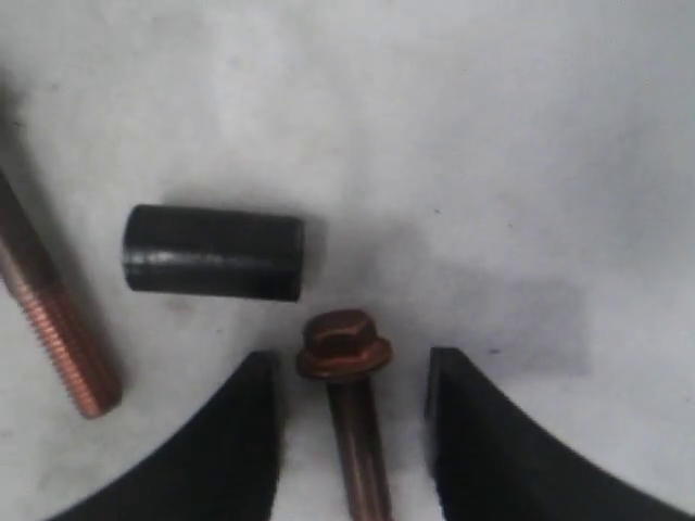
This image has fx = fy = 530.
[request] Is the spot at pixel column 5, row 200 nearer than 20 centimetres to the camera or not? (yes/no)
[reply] yes
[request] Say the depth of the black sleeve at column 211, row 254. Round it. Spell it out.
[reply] ten centimetres
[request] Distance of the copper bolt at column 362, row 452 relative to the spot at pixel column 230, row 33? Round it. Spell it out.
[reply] nine centimetres
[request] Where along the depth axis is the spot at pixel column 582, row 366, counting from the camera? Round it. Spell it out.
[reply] thirteen centimetres
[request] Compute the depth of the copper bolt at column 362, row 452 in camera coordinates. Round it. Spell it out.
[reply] eleven centimetres
